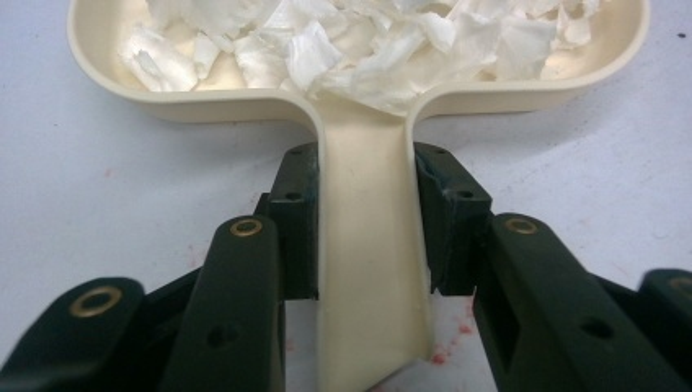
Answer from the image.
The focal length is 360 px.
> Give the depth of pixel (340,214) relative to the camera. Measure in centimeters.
9.9 centimeters
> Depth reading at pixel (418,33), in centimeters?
10.0 centimeters
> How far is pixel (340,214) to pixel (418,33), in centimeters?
5.6 centimeters
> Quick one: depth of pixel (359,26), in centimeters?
10.7 centimeters
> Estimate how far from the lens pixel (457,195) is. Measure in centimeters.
7.6 centimeters
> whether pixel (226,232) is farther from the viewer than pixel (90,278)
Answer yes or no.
No
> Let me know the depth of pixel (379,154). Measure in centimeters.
10.3 centimeters
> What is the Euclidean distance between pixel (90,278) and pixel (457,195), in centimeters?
11.4 centimeters
